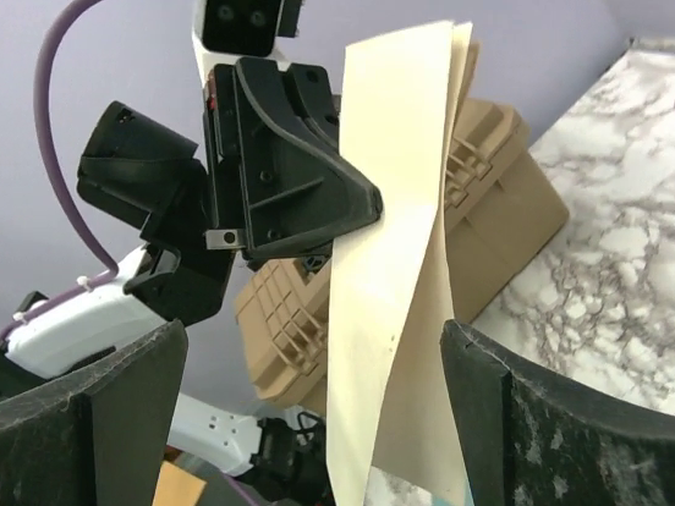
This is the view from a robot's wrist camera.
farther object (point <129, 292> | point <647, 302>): Point <647, 302>
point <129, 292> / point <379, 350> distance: 267 mm
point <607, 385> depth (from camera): 479 mm
